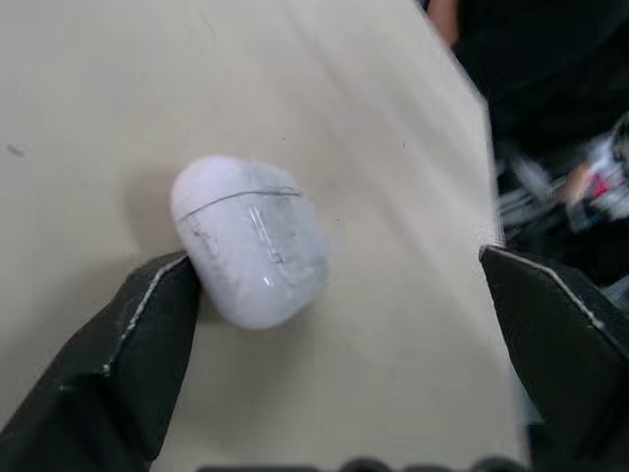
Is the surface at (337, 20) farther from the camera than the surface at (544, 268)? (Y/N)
Y
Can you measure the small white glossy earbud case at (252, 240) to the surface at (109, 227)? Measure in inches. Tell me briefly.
Just about 1.3 inches.
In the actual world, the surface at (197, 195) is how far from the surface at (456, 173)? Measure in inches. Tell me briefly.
Looks like 9.2 inches.
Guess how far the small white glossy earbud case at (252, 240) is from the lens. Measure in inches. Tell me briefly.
3.4 inches, roughly.
